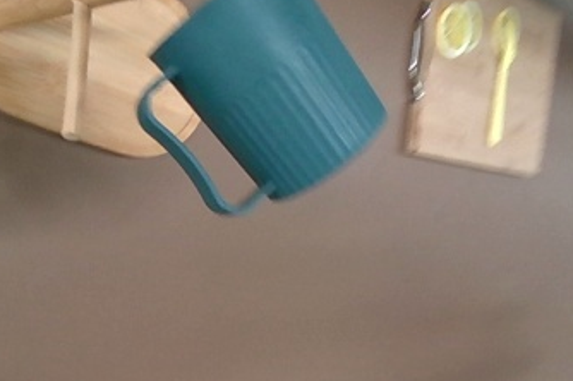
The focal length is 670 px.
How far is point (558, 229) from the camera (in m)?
1.16
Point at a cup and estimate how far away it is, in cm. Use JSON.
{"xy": [259, 62], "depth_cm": 29.4}
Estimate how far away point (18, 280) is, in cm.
50.2
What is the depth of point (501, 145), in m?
0.93
